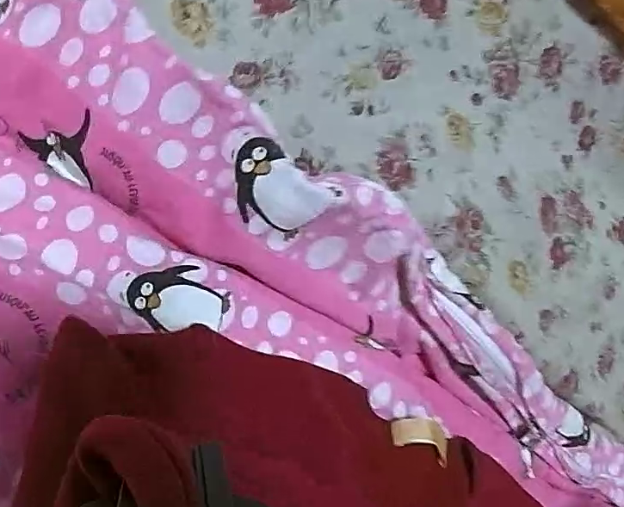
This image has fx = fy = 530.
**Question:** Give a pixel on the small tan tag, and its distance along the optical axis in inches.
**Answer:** [418, 435], 11 in

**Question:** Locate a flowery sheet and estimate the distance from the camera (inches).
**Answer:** [477, 104], 13 in

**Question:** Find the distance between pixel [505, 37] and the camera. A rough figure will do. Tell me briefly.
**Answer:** The estimated depth of pixel [505, 37] from the camera is 13 in.

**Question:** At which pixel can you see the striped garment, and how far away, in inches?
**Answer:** I don't see the striped garment anywhere in the frame.

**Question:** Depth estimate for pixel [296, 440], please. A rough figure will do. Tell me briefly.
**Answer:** In camera coordinates, pixel [296, 440] has a depth of 9 in.

